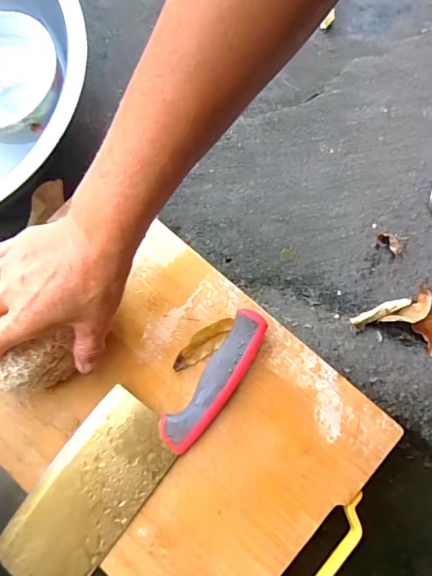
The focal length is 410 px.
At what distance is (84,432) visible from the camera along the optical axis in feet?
1.16

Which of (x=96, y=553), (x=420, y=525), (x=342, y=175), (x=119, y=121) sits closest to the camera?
(x=119, y=121)

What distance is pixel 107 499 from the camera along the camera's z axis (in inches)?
13.55

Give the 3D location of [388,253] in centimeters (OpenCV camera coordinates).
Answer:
(18.7, -3.8, 46.0)

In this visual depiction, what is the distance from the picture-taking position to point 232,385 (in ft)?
1.18

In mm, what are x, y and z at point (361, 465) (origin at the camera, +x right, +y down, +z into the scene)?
(127, 157, 366)

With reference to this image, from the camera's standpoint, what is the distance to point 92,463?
34.8cm

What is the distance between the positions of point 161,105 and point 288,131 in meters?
0.33

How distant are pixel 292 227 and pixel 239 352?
17.2 cm

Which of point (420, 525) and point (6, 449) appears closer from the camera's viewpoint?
point (6, 449)

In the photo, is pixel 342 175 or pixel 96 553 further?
pixel 342 175

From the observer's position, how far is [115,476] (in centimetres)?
34.7

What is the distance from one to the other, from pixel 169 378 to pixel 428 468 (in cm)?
26.9

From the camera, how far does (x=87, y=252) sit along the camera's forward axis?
247 millimetres

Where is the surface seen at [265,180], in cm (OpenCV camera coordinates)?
(5.5, -12.2, 47.5)

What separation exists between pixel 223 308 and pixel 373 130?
11.41 inches

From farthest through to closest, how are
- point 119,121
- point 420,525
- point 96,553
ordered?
point 420,525
point 96,553
point 119,121

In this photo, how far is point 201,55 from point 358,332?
12.62 inches

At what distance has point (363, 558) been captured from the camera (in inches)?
15.44

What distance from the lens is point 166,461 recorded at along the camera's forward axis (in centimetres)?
35.1

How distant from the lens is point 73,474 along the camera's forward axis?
344mm

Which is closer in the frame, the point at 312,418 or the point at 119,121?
the point at 119,121

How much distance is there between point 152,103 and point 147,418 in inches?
10.30
